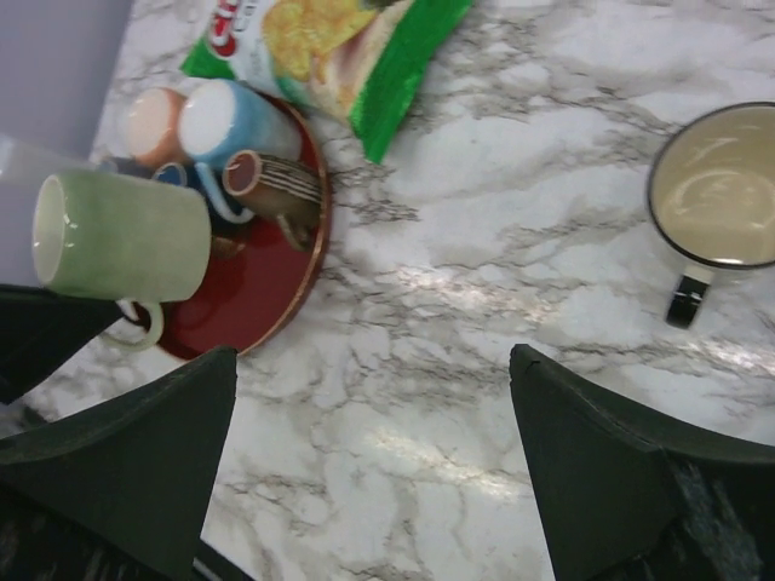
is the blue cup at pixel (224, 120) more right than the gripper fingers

nope

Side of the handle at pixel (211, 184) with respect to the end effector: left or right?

Horizontally, the handle at pixel (211, 184) is offset from the gripper to the left.

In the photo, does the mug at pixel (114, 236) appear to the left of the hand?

yep

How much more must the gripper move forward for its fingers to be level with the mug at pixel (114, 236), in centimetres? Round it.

Ignoring sideways offset, the mug at pixel (114, 236) is ahead of the fingertips along the gripper's pointing direction by 14 cm.

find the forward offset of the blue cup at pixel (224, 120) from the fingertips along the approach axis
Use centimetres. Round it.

Depth-wise, along the approach, the blue cup at pixel (224, 120) lies in front of the fingers by 31 cm.

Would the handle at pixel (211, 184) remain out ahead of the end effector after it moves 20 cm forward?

yep

